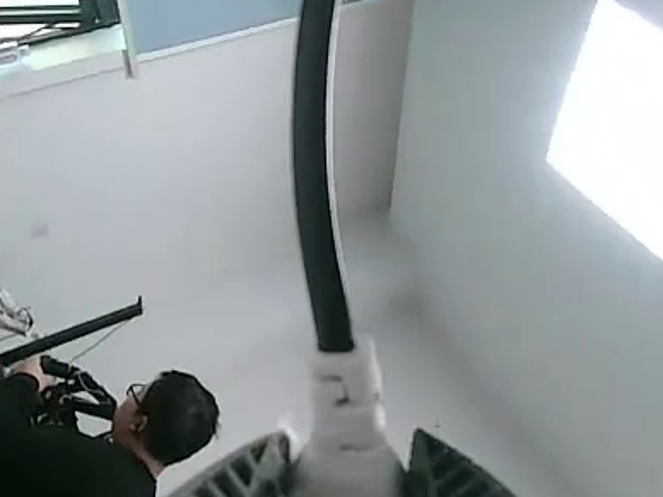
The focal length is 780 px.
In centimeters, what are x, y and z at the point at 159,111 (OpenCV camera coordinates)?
(-47.6, -37.8, 218.2)

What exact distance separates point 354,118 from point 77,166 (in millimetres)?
803

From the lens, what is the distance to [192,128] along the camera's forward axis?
225.4 cm

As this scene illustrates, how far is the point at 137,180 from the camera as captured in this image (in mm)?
2283

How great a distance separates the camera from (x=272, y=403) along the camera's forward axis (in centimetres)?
269.7

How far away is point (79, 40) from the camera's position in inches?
77.72

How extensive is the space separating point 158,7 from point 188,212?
669 mm

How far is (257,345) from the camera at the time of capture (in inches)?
107.32

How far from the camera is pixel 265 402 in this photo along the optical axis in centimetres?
269.2

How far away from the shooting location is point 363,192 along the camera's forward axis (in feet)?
8.247

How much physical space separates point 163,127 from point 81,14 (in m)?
0.381

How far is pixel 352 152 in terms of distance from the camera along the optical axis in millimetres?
2411

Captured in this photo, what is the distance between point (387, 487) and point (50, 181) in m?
2.214

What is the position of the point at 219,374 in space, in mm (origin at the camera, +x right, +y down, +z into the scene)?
(-388, 438, 2669)

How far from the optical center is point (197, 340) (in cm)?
267.5

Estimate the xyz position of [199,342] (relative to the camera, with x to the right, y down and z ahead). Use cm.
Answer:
(-45.9, 32.6, 267.5)
